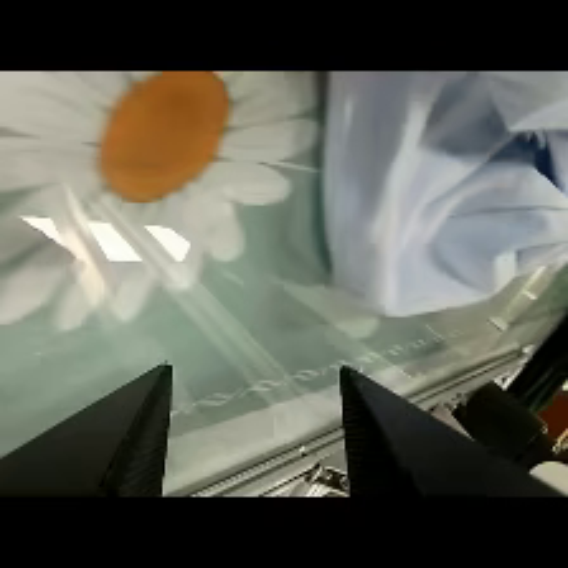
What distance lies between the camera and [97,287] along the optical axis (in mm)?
176

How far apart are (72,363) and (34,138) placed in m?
0.078

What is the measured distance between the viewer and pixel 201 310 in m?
0.219

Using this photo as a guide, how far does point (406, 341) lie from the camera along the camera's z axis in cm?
40.7

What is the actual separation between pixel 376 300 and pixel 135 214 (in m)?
0.152

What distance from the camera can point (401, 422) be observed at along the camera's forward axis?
0.297ft

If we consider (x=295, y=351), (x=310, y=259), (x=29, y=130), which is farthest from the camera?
(x=295, y=351)

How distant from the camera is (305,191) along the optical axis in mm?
217

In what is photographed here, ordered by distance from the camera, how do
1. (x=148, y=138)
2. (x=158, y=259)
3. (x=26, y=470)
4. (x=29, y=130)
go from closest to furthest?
1. (x=26, y=470)
2. (x=29, y=130)
3. (x=148, y=138)
4. (x=158, y=259)

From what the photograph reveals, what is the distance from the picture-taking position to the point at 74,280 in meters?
0.167

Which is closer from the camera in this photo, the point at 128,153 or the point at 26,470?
the point at 26,470

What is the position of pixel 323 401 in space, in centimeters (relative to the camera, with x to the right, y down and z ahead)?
(3.6, 6.6, 37.1)

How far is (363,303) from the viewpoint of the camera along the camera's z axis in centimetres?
29.2

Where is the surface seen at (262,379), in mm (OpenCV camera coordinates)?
(-1, 40, 288)

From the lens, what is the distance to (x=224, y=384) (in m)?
0.266

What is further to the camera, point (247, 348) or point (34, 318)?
point (247, 348)

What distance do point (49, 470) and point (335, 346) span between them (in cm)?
26.1

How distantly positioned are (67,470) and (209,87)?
0.114 metres

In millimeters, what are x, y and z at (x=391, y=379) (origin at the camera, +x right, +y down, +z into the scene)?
(92, 62, 440)

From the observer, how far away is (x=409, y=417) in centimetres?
9.3

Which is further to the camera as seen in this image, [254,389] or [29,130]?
[254,389]

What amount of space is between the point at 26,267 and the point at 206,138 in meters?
0.059

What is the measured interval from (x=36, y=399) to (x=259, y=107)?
11.1cm
